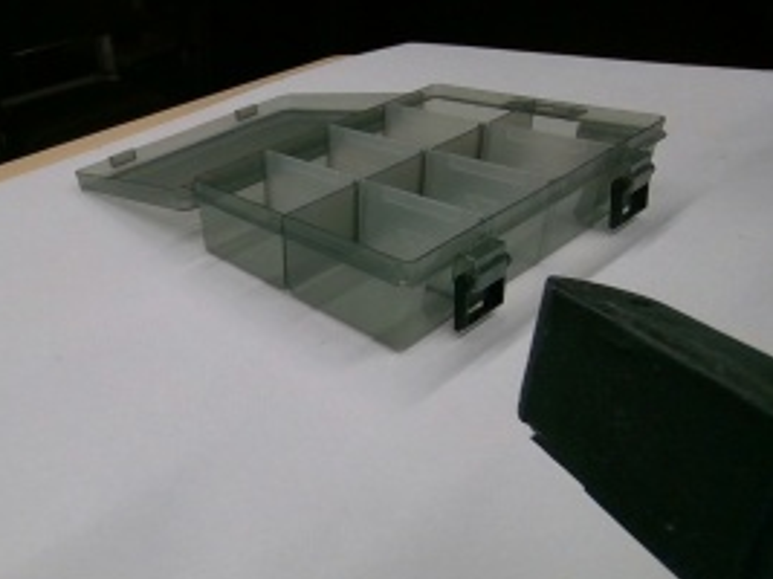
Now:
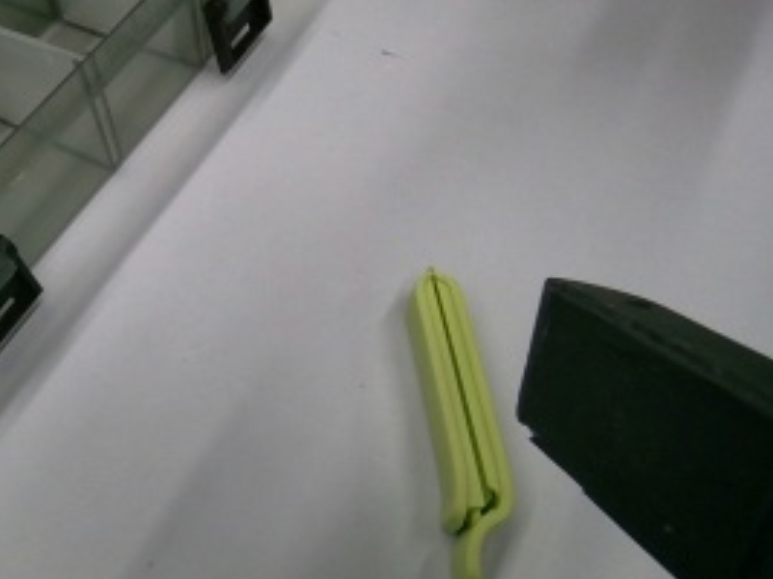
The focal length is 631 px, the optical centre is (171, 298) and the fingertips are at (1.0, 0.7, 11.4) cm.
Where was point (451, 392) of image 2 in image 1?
out of view
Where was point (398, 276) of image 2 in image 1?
out of view
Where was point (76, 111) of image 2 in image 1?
[541, 208]
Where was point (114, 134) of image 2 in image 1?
[544, 239]
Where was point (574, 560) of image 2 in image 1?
out of view
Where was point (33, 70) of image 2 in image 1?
[501, 191]
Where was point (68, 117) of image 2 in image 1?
[537, 209]
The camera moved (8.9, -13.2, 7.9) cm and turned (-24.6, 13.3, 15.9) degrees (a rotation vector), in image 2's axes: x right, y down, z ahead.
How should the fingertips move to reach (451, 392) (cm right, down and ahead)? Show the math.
Match in image 1: out of view, so can't triangulate
Depth by eye ~ 13.5 cm
Right of the camera = (x - centre x) * depth / focal length = (451 - 171) * 13.5 / 631 = 6.0 cm
Down from the camera = (y - centre y) * depth / focal length = (392 - 298) * 13.5 / 631 = 2.0 cm
Offset = (right, down, depth) - fingertips = (6.0, 2.0, 13.5) - (1.0, 0.7, 11.4) = (5.0, 1.3, 2.1) cm
Between the fingers? no
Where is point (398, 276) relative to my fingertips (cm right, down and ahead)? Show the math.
Match in image 1: out of view, so can't triangulate
Depth by eye ~ 15.9 cm
Right of the camera = (x - centre x) * depth / focal length = (398 - 171) * 15.9 / 631 = 5.7 cm
Down from the camera = (y - centre y) * depth / focal length = (276 - 298) * 15.9 / 631 = -0.6 cm
Offset = (right, down, depth) - fingertips = (5.7, -0.6, 15.9) - (1.0, 0.7, 11.4) = (4.7, -1.3, 4.5) cm
Between the fingers? no
